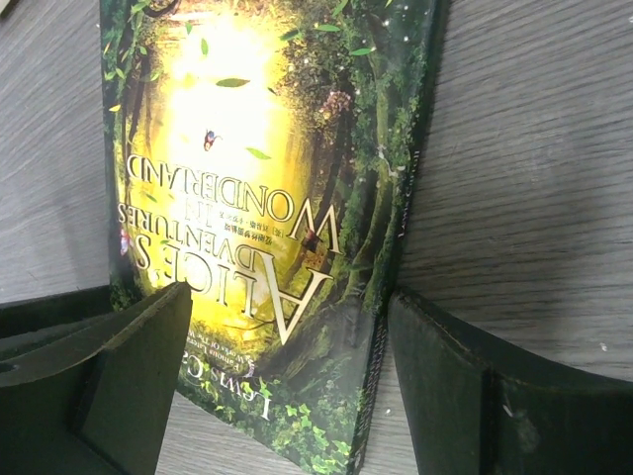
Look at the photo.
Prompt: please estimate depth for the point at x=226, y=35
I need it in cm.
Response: 14.9 centimetres.

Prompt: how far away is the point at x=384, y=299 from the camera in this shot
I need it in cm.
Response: 14.0 centimetres.

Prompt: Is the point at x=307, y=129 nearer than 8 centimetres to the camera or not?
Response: No.

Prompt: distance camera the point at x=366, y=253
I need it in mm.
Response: 137 millimetres.

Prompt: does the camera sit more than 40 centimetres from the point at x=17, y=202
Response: No.

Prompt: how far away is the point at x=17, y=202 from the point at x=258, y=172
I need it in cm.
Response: 22.2 centimetres.

